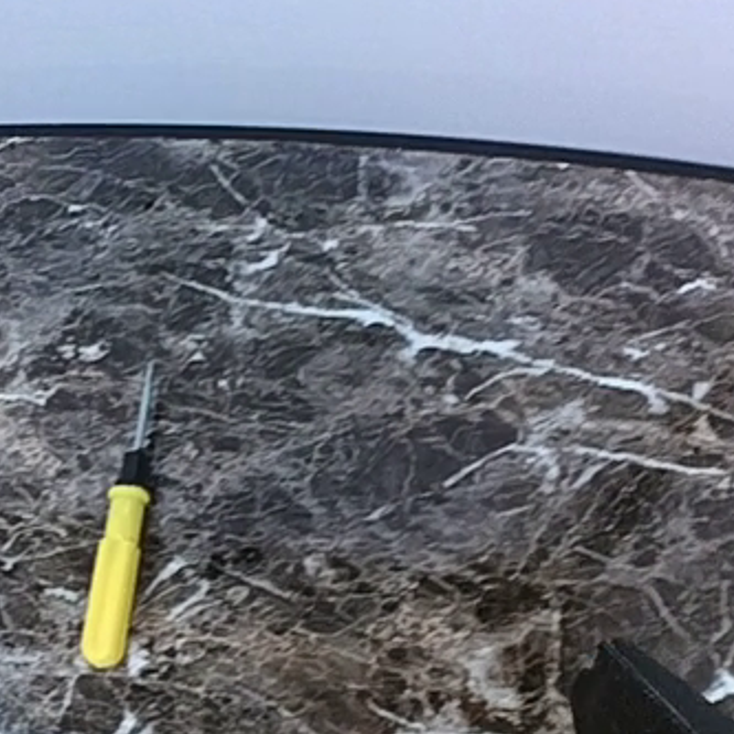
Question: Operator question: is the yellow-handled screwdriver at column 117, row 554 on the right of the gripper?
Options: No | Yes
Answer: No

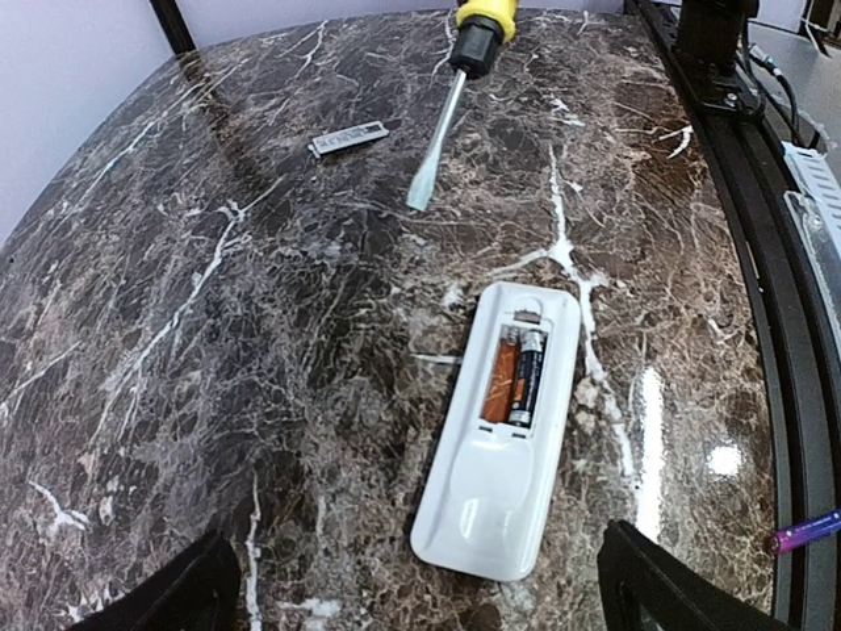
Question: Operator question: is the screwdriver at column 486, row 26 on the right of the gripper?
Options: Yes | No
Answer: Yes

